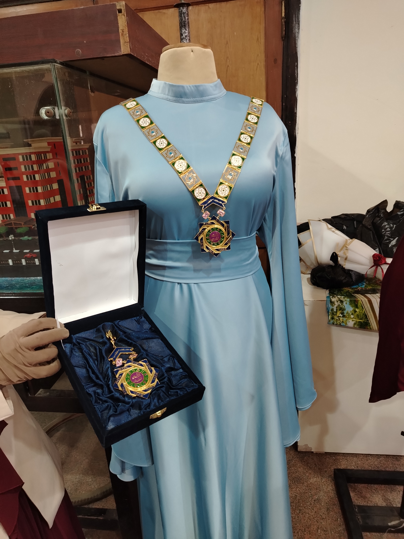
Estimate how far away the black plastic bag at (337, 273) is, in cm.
162.6
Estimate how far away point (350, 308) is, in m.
1.479
